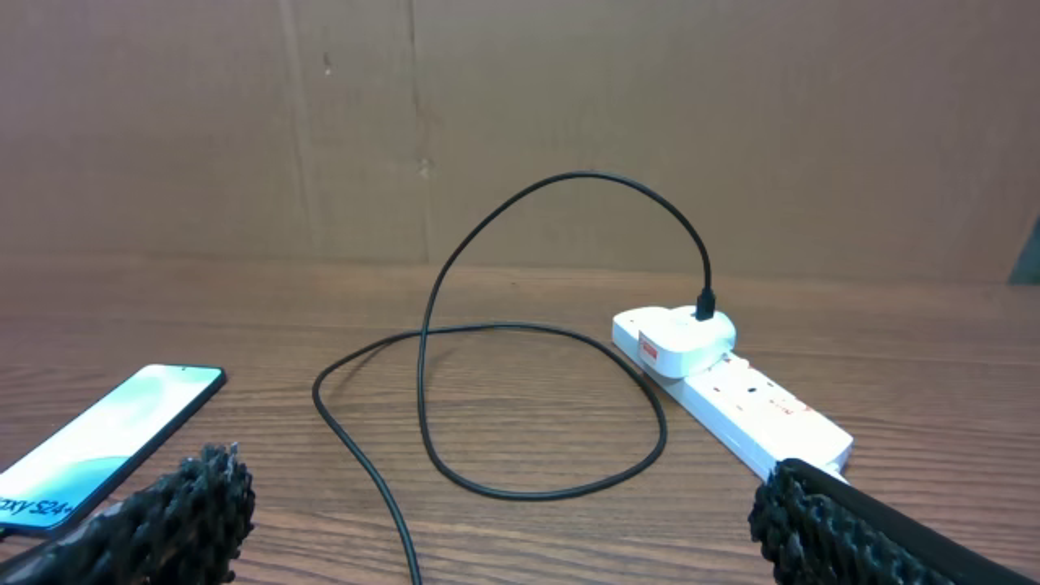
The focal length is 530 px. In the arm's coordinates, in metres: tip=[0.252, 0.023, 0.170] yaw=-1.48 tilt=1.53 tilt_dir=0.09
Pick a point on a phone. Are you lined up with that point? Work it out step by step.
Phone: pixel (98, 439)
Going straight down, the gripper lands: below the image
Error right in the image ≈ -0.291 m
Error up in the image ≈ 0.204 m
Image right, in the arm's axes = (cos(yaw), sin(yaw)) = (cos(-1.48), sin(-1.48)) = (0.091, -0.996)
Image up, in the arm's axes = (-sin(yaw), cos(yaw)) = (0.996, 0.091)
Move = error right × image right + error up × image up = -0.291 × (0.091, -0.996) + 0.204 × (0.996, 0.091) = (0.177, 0.308) m
Goal = tip + move = (0.252, 0.023) + (0.177, 0.308) = (0.429, 0.331) m
Distance to move = √(0.177² + 0.308²) = 0.355 m
Lined up (within 0.02 m)? 0.355 ≥ 0.02, so no
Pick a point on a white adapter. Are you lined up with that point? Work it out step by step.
White adapter: pixel (675, 340)
Going straight down, the gripper lands: below the image
Error right in the image ≈ 0.114 m
Error up in the image ≈ 0.260 m
Image right, in the arm's axes = (cos(yaw), sin(yaw)) = (cos(-1.48), sin(-1.48)) = (0.091, -0.996)
Image up, in the arm's axes = (-sin(yaw), cos(yaw)) = (0.996, 0.091)
Move = error right × image right + error up × image up = 0.114 × (0.091, -0.996) + 0.260 × (0.996, 0.091) = (0.269, -0.090) m
Goal = tip + move = (0.252, 0.023) + (0.269, -0.090) = (0.521, -0.067) m
Distance to move = √(0.269² + (-0.090)²) = 0.284 m
Lined up (within 0.02 m)? 0.284 ≥ 0.02, so no
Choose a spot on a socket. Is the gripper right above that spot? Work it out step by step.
Socket: pixel (756, 410)
Going straight down, the gripper lands: below the image
Error right in the image ≈ 0.160 m
Error up in the image ≈ 0.213 m
Image right, in the arm's axes = (cos(yaw), sin(yaw)) = (cos(-1.48), sin(-1.48)) = (0.091, -0.996)
Image up, in the arm's axes = (-sin(yaw), cos(yaw)) = (0.996, 0.091)
Move = error right × image right + error up × image up = 0.160 × (0.091, -0.996) + 0.213 × (0.996, 0.091) = (0.227, -0.140) m
Goal = tip + move = (0.252, 0.023) + (0.227, -0.140) = (0.479, -0.117) m
Distance to move = √(0.227² + (-0.140)²) = 0.267 m
Lined up (within 0.02 m)? 0.267 ≥ 0.02, so no
